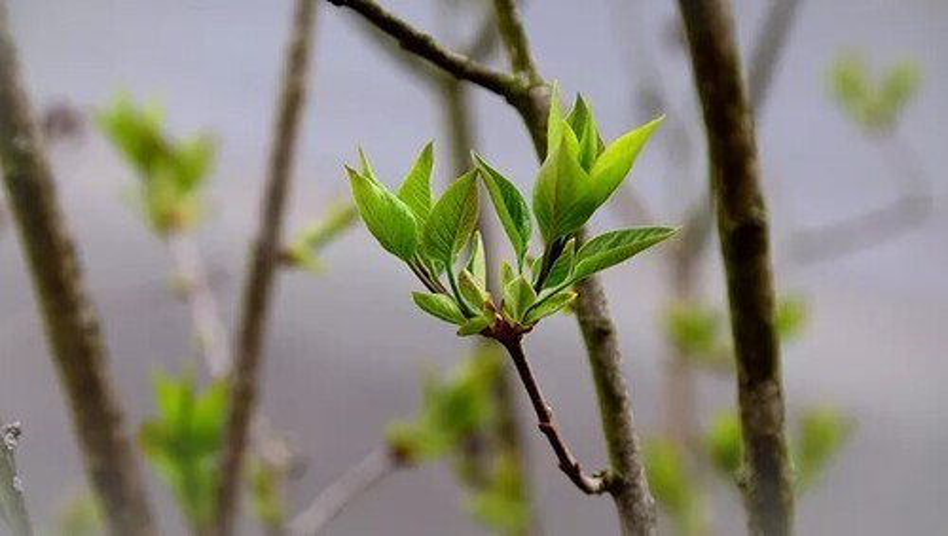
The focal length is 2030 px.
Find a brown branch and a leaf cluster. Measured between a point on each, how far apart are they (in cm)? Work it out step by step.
Brown branch: at (550, 425), depth ≈ 40.5 cm
Leaf cluster: at (550, 209), depth ≈ 38.4 cm
Gap across the image ≈ 4.3 cm
Depth gap = 40.5 − 38.4 = 2.1 cm
Distance = √(gap across the image² + depth gap²) = √(4.3² + 2.1²) = 4.8 cm
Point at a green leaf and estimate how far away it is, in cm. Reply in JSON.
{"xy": [562, 192], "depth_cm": 38.2}
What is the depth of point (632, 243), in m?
0.382
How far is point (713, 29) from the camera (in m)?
0.464
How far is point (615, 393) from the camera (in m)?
0.460
